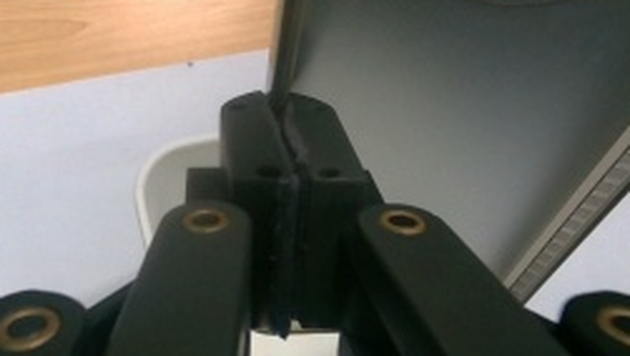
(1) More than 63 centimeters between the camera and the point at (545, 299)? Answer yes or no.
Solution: no
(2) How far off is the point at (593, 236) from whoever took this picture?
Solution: 32.5 centimeters
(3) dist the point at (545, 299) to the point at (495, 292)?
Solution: 25.4 centimeters
